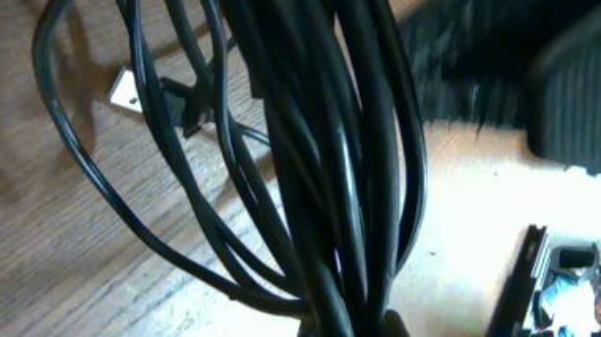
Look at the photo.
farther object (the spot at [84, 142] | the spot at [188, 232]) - The spot at [188, 232]
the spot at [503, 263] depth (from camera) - 54.8 centimetres
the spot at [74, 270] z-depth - 16.5 centimetres
